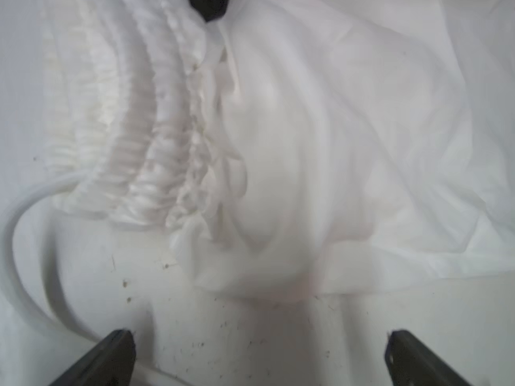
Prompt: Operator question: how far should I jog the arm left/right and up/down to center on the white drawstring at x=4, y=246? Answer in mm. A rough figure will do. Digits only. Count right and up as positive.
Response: [-93, +28]

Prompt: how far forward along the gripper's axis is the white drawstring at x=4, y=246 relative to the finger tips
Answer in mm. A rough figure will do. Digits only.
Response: 14

